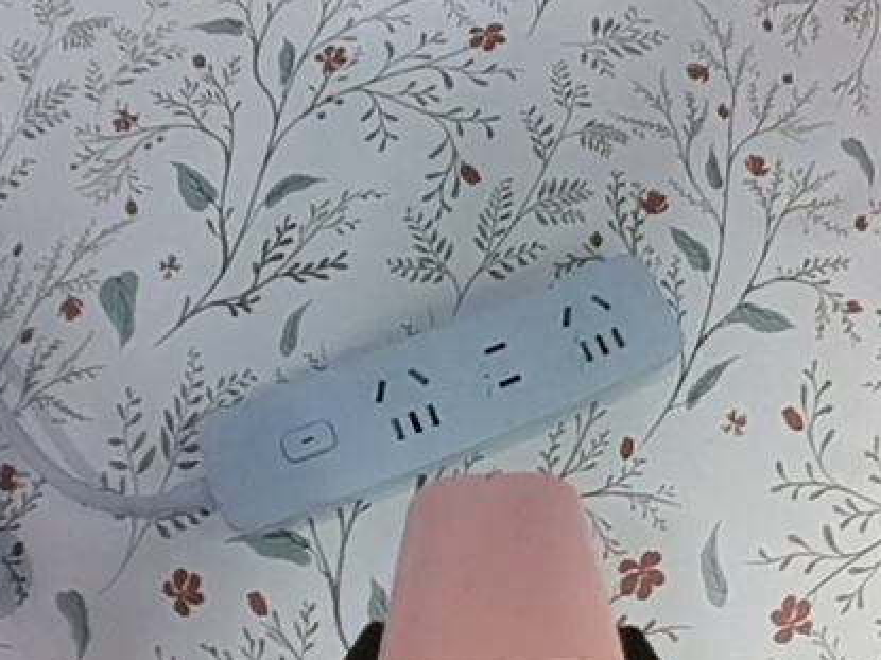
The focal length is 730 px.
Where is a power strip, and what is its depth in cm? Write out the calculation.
Pixel: (444, 391)
Edges: (210, 486), (667, 303)
Apparent span = √((667 - 210)² + (486 - 303)²) = 492 px
Actual span ≈ 17.3 cm
Distance from the camera = focal length × actual span / apparent span = 730 × 17.3 / 492 = 25.7 cm
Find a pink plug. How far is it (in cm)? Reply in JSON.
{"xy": [504, 639], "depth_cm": 6.6}
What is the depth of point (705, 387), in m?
0.276
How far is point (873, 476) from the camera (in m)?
0.264
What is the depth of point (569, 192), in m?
0.306
